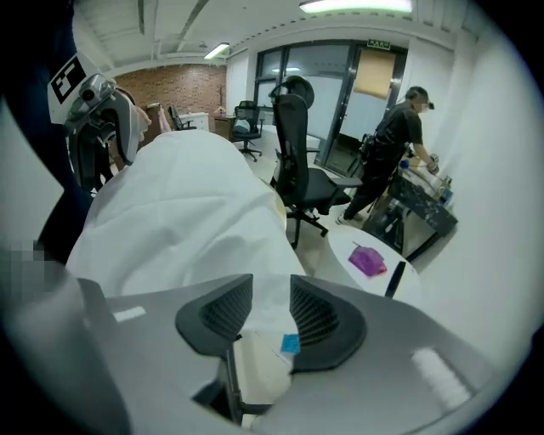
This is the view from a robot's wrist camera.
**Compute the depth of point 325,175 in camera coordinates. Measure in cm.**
108.4 cm

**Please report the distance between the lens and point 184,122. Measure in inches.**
107.3 in

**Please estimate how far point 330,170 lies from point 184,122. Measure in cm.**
404.9 cm

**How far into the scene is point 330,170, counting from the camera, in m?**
2.547 m

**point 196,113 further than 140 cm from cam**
Yes

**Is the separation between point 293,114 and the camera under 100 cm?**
Yes

